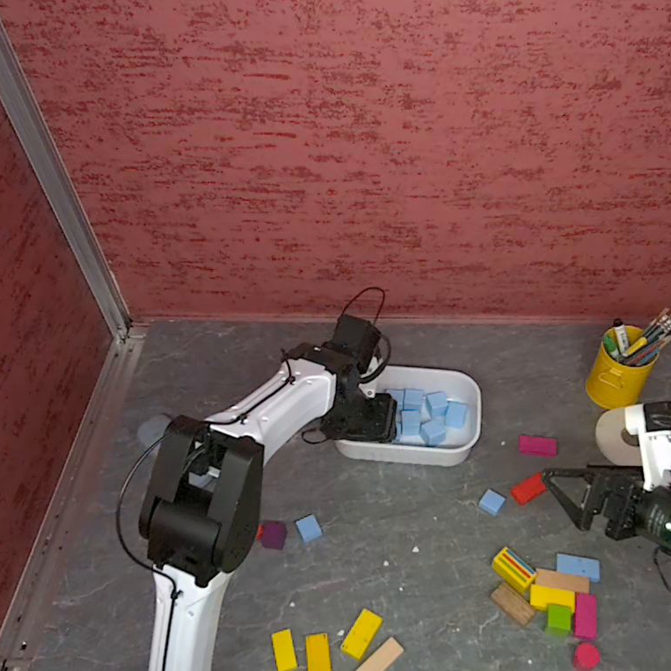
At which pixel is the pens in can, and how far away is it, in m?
(633, 346), 1.026 m
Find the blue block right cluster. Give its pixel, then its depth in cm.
(567, 565), 92.3 cm
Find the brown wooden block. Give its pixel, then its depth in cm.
(507, 597), 88.4 cm
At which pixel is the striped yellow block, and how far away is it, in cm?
(507, 563), 90.2 cm
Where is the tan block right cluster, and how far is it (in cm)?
(561, 582), 90.3 cm
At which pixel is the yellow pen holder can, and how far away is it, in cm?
(625, 360), 105.0 cm
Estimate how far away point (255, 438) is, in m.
0.592
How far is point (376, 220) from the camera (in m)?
1.072
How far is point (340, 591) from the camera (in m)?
0.902
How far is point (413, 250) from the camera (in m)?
1.118
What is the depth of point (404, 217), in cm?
106.7
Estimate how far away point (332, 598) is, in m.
0.895
